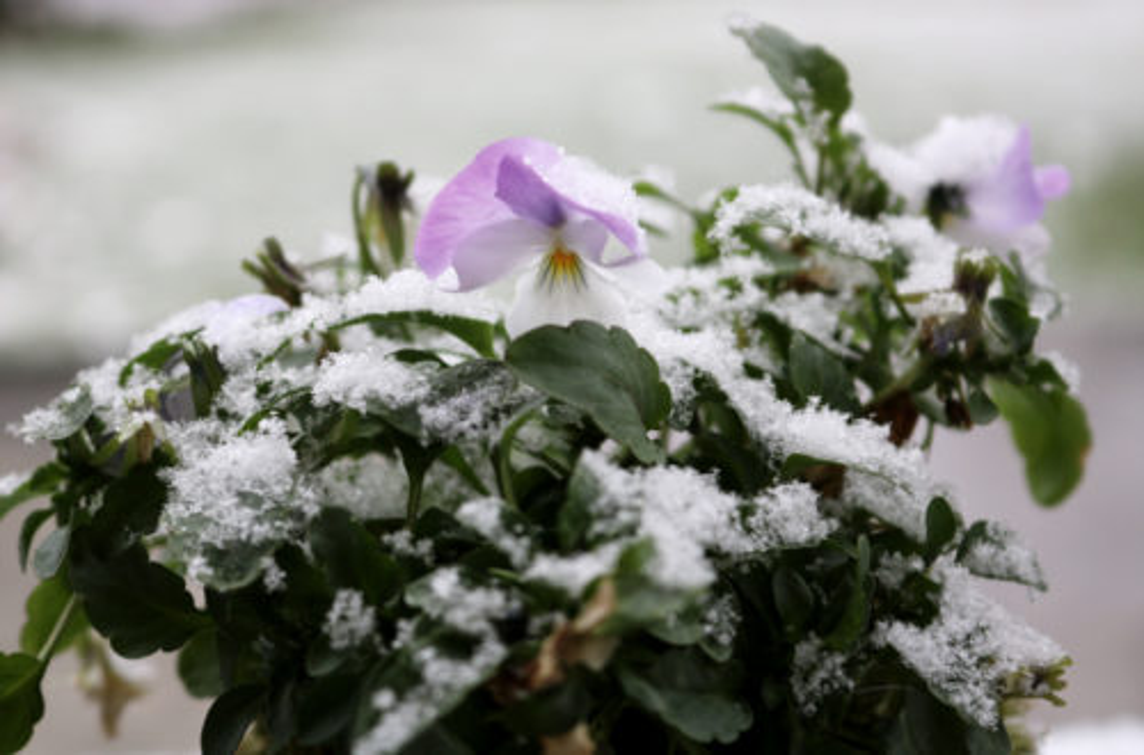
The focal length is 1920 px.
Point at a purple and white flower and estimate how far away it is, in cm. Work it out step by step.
Pixel: (538, 234)
Edges: (431, 204), (660, 271)
Span in pixels = √((660 - 431)² + (271 - 204)²) = 239 px
Real span ≈ 4.2 cm
Distance = focal length · real span / span in pixels = 1920 · 4.2 / 239 = 33.7 cm
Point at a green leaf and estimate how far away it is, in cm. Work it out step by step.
Pixel: (435, 321)
Edges: (337, 323), (490, 335)
Span in pixels = √((490 - 337)² + (335 - 323)²) = 153 px
Real span ≈ 2.8 cm
Distance = focal length · real span / span in pixels = 1920 · 2.8 / 153 = 35.1 cm
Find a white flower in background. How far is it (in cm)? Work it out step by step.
Pixel: (978, 184)
Edges: (872, 145), (1044, 209)
Span in pixels = √((1044 - 872)² + (209 - 145)²) = 184 px
Real span ≈ 4.0 cm
Distance = focal length · real span / span in pixels = 1920 · 4.0 / 184 = 41.7 cm
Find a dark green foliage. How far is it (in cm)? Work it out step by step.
Pixel: (598, 378)
Edges: (525, 335), (662, 422)
Span in pixels = √((662 - 525)² + (422 - 335)²) = 162 px
Real span ≈ 2.7 cm
Distance = focal length · real span / span in pixels = 1920 · 2.7 / 162 = 32.0 cm
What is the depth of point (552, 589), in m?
0.290
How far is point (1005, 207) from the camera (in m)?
0.418
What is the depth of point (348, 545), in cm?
31.4
